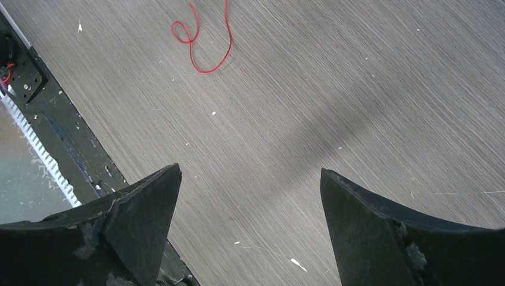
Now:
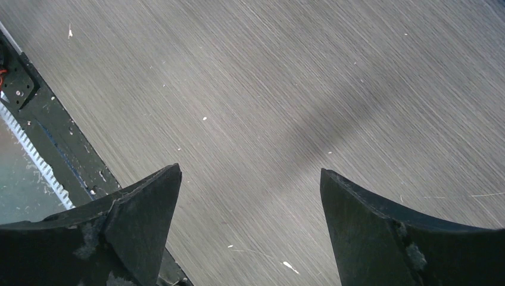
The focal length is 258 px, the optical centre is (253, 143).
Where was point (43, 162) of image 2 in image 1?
[48, 157]
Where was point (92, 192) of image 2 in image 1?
[97, 186]
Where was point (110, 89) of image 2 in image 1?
[118, 83]
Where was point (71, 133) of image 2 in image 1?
[77, 127]
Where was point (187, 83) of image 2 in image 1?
[196, 78]
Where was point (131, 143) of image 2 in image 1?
[138, 138]
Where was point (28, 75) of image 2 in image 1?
[36, 69]
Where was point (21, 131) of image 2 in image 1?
[27, 126]
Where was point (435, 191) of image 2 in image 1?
[446, 187]
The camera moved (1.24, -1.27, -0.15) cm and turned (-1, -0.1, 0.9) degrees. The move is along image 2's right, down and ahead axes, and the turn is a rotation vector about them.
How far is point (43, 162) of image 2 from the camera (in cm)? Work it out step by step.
Match in image 1: (48, 157)
Lens distortion: small
Corrected for the turn = (48, 157) rotated by (1, 0.1, -0.9) degrees = (49, 156)
Parallax in x = 49 − 43 = 6 px, too small to triangulate
Estimated depth ≈ 46.4 cm
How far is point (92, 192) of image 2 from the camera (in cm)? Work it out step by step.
Match in image 1: (97, 186)
Lens distortion: small
Corrected for the turn = (97, 186) rotated by (1, 0.1, -0.9) degrees = (99, 184)
Parallax in y = 184 − 192 = -8 px, too small to triangulate
Estimated depth ≈ 43.8 cm
